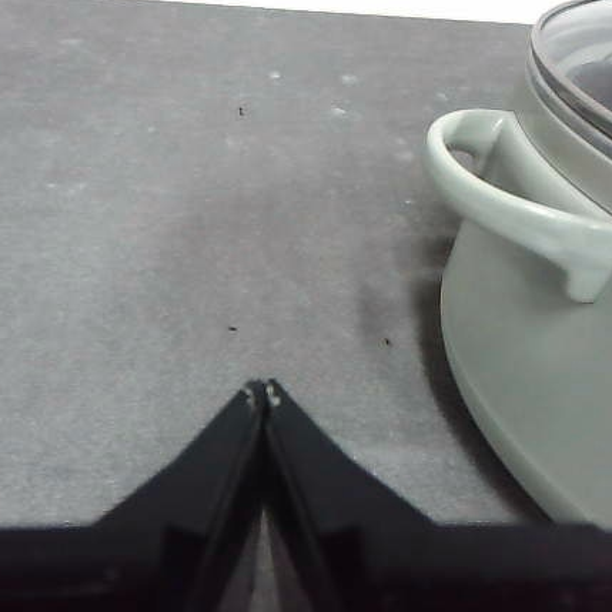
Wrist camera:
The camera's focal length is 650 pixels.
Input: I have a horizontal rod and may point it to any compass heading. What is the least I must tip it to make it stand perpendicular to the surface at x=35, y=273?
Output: about 90 degrees
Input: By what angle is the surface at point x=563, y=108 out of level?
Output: about 68 degrees
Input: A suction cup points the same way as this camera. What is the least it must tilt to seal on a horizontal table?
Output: about 50 degrees
